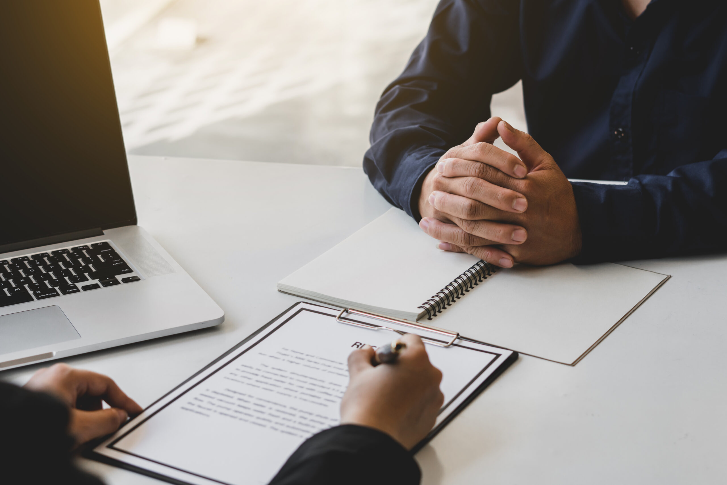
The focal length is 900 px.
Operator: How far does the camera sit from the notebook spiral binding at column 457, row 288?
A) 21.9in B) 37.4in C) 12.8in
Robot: B)
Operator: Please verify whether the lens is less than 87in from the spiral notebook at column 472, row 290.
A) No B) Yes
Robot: B)
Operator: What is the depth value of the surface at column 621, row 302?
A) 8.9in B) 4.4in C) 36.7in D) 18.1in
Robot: C)
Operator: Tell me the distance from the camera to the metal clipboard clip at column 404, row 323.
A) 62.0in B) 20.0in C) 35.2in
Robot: C)
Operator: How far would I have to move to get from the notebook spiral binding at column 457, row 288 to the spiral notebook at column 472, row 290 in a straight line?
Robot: 0.9in.
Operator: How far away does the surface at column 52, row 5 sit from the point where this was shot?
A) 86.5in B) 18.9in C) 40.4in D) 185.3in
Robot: C)
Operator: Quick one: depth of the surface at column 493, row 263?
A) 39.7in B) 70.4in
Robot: A)
